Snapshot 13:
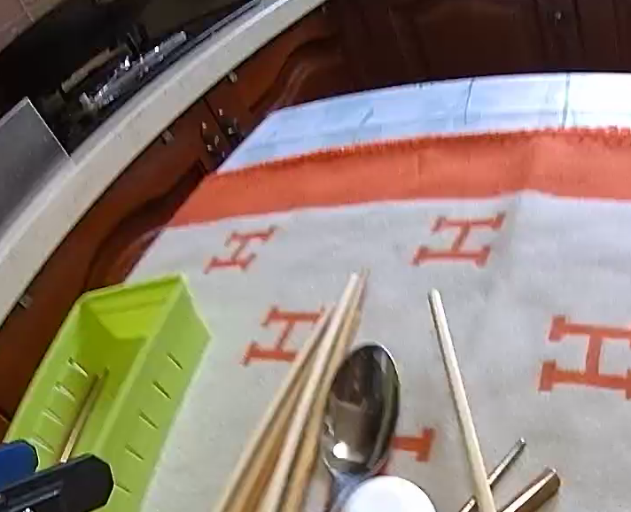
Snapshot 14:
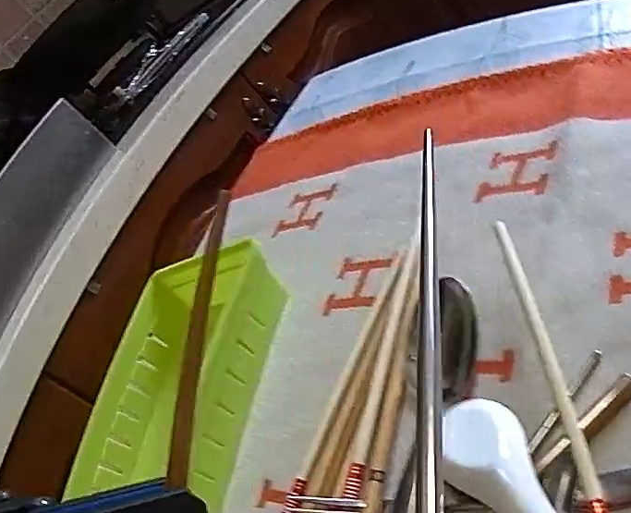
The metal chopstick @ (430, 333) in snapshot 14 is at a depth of 148 mm.
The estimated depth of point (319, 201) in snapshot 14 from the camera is 441 mm.
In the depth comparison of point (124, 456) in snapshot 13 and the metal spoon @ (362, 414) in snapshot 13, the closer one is the metal spoon @ (362, 414) in snapshot 13.
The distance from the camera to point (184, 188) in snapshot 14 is 608 mm.
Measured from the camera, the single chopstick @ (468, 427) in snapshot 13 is 208 mm away.
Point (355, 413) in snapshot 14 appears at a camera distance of 277 mm.
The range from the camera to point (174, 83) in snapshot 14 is 631 mm.
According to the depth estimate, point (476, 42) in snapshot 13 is 843 mm from the camera.
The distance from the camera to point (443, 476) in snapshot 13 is 208 mm.
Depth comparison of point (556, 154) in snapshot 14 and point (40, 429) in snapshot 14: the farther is point (40, 429) in snapshot 14.
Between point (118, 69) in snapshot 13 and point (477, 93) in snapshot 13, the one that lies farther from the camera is point (118, 69) in snapshot 13.
